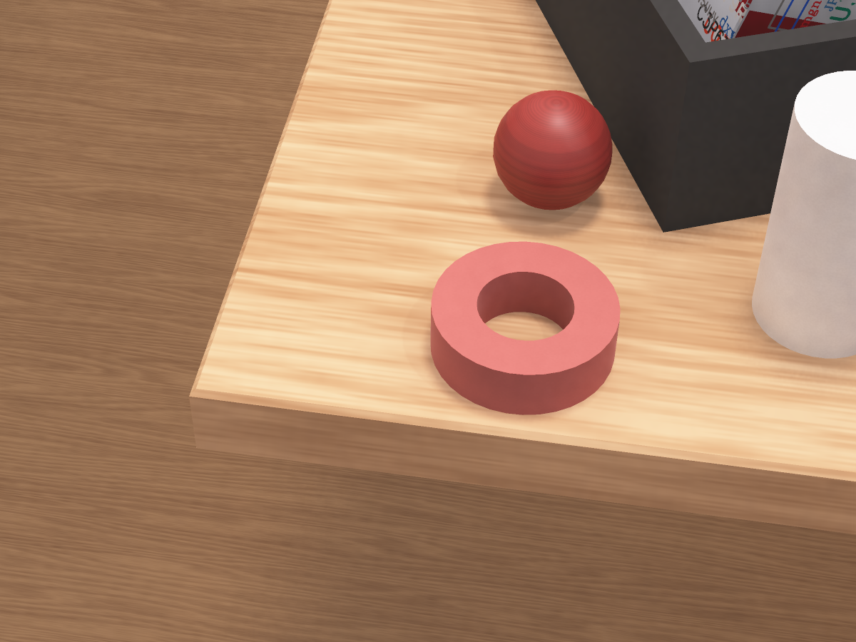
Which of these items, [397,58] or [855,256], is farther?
[397,58]

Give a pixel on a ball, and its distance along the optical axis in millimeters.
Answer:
[552,150], 556 millimeters

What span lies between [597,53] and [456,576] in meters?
0.703

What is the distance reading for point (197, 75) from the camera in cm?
169.6

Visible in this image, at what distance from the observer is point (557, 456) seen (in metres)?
0.515

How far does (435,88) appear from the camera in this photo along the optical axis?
63.7cm

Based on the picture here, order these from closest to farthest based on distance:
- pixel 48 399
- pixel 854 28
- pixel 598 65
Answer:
1. pixel 854 28
2. pixel 598 65
3. pixel 48 399

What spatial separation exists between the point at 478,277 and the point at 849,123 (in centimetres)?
12.9

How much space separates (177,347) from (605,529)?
0.413 metres

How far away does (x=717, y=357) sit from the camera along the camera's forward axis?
0.536 m

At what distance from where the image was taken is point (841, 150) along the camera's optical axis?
1.573 ft

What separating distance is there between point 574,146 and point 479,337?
86mm

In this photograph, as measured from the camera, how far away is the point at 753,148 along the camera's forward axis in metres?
0.561

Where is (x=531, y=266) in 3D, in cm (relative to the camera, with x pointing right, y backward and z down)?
(3.5, -53.8, -1.8)

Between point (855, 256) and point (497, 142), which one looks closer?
point (855, 256)

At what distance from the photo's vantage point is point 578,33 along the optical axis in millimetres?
632

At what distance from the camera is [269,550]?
1.264 meters

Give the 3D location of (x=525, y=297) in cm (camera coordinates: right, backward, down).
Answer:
(3.3, -54.4, -0.8)
